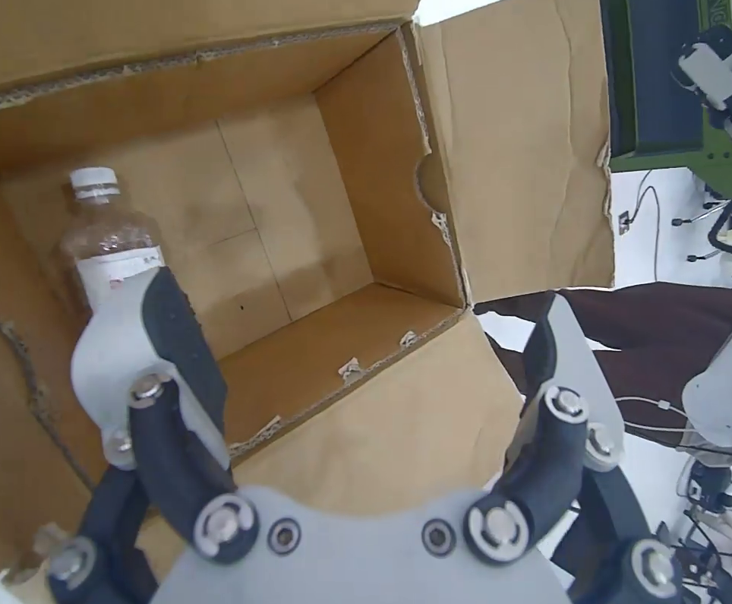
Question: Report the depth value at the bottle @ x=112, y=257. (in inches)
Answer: 10.2 inches.

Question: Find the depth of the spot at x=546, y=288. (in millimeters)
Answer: 314 millimeters.

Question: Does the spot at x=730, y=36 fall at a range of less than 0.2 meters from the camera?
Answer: No.

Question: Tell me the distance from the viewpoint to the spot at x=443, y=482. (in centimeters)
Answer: 28.7 centimeters.

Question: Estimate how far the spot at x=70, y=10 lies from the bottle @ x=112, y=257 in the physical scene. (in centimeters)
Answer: 16.6 centimeters.

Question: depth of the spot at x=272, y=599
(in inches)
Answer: 2.1 inches.

